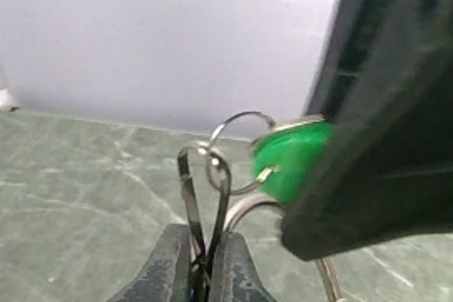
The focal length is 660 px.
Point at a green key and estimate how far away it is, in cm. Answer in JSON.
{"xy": [285, 156], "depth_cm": 13.5}
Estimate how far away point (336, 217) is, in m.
0.13
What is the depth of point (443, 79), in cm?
10.1
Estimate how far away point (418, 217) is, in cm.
13.6
